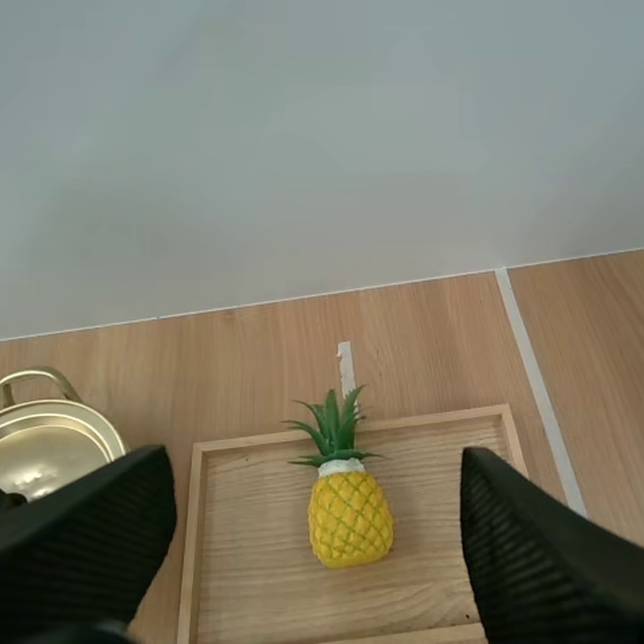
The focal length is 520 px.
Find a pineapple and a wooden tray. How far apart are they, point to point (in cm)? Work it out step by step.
Pineapple: at (349, 510), depth ~ 34.6 cm
Wooden tray: at (256, 586), depth ~ 37.7 cm
Offset across the image ~ 9.7 cm
Depth offset = 37.7 - 34.6 = 3.1 cm
Total distance = sqrt(offset across the image**2 + depth offset**2) = sqrt(9.7**2 + 3.1**2) = 10.2 cm
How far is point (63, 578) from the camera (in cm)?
7.6
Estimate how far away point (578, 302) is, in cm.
49.0
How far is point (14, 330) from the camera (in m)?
0.513
